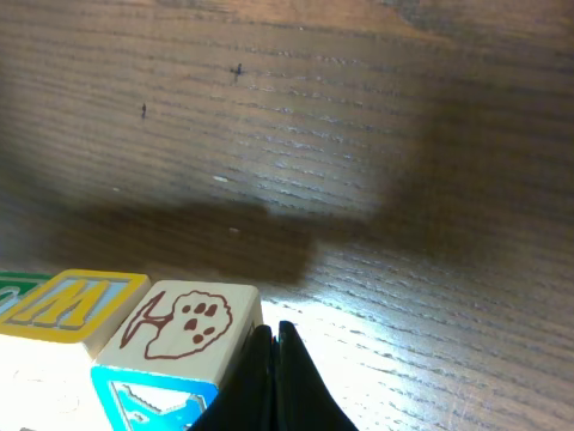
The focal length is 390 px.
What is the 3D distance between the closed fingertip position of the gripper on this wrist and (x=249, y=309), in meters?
0.01

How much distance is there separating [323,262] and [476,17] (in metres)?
0.08

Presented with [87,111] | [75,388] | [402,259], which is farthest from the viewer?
[87,111]

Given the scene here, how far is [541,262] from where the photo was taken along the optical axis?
10.7 centimetres

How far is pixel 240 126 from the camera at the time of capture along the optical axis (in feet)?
0.41

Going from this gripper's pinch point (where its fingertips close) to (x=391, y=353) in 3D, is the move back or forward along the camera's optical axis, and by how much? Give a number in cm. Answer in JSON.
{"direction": "forward", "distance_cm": 2.8}

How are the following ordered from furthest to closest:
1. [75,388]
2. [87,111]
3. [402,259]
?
[87,111] → [402,259] → [75,388]

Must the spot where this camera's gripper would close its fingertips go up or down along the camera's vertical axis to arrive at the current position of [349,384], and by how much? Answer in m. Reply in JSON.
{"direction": "down", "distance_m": 0.021}

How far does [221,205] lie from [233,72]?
0.142ft

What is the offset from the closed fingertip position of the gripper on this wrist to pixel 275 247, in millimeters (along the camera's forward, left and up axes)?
(33, -2, 24)

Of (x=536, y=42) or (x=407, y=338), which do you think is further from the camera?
(x=407, y=338)

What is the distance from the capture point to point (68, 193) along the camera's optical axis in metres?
0.15

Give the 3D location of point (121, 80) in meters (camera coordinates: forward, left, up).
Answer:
(0.134, 0.059, 0.048)

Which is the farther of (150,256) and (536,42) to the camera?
(150,256)

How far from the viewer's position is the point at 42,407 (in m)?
0.10

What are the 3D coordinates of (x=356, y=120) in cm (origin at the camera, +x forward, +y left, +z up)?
(11.4, -2.0, 2.8)

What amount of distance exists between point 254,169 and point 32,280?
0.08 m

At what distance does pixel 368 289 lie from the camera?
0.398ft

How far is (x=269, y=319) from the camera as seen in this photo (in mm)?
132

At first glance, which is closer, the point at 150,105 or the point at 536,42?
the point at 536,42

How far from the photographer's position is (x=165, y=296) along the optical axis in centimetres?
10.3

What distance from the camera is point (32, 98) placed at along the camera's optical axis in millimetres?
146

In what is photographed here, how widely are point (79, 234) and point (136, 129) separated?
0.164ft

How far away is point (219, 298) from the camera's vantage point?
0.10m

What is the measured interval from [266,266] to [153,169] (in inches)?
2.08

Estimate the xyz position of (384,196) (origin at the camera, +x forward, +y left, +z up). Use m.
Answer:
(0.116, -0.028, 0.005)
